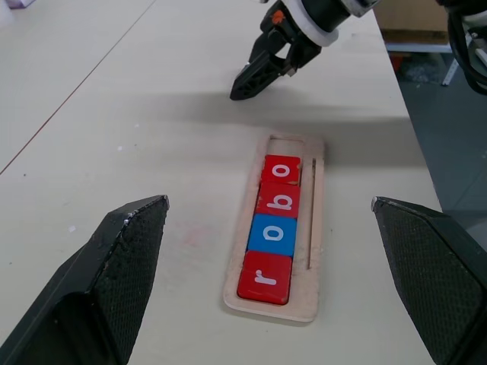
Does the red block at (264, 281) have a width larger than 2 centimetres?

yes

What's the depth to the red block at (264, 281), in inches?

I'd say 7.4 inches.

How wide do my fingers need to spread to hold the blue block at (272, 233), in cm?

3.2 centimetres

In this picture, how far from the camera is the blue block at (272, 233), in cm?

Looks like 21.1 centimetres.

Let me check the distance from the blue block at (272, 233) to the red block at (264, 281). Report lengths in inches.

About 1.4 inches, straight-line.

